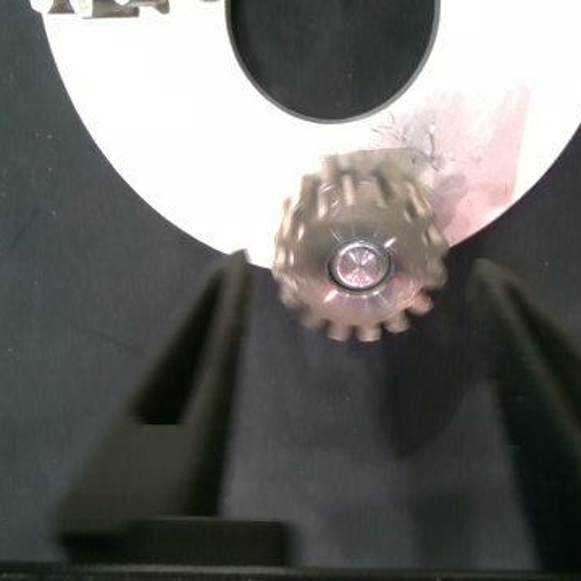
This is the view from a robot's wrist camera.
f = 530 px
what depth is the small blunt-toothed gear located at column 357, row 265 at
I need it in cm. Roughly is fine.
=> The distance between the lens and the small blunt-toothed gear located at column 357, row 265 is 12 cm.
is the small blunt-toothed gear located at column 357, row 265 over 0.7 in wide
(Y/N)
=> Y
